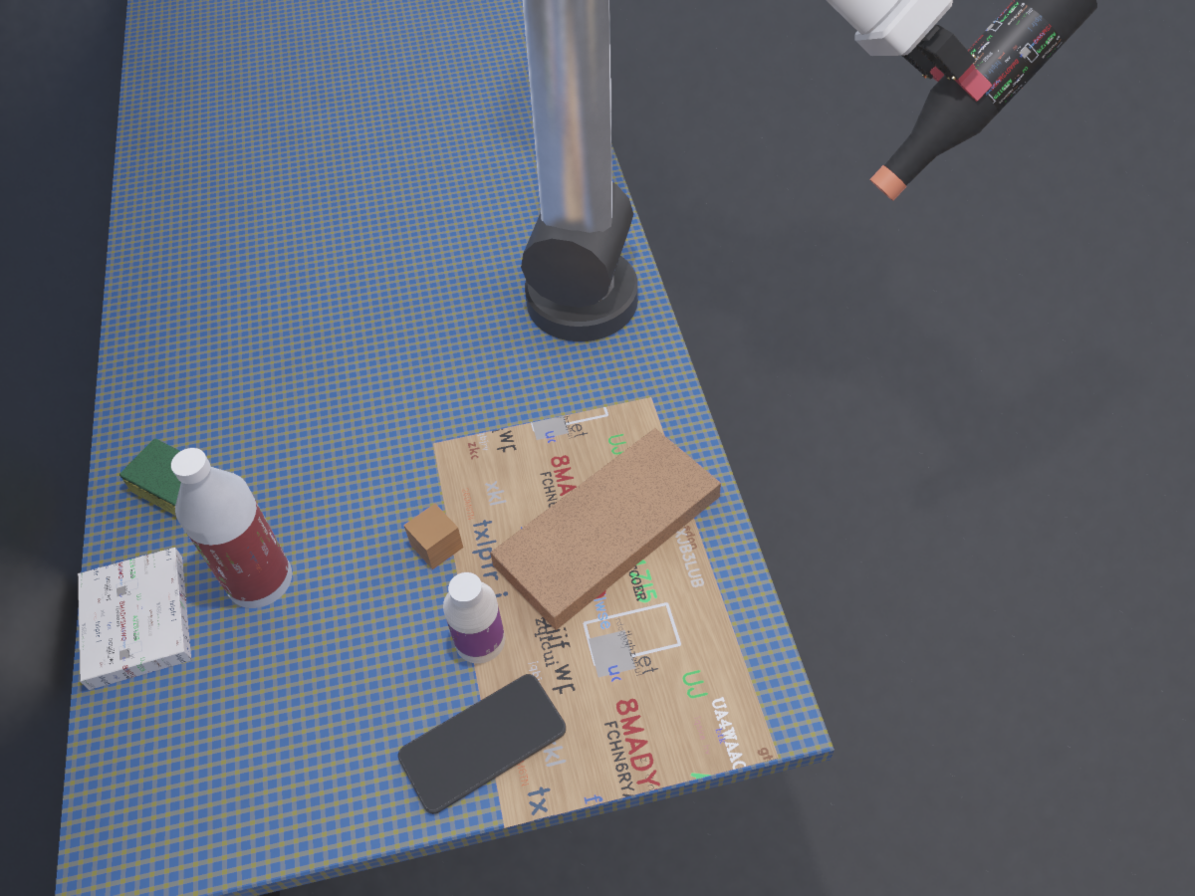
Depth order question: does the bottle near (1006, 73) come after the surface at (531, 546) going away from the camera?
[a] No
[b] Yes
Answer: a
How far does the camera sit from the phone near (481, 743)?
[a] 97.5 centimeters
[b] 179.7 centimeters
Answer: a
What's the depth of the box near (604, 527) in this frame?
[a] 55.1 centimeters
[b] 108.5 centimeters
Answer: b
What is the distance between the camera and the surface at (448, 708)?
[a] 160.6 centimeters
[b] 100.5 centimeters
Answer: b
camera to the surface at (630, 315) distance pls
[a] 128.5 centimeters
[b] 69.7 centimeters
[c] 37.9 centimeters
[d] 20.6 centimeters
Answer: a
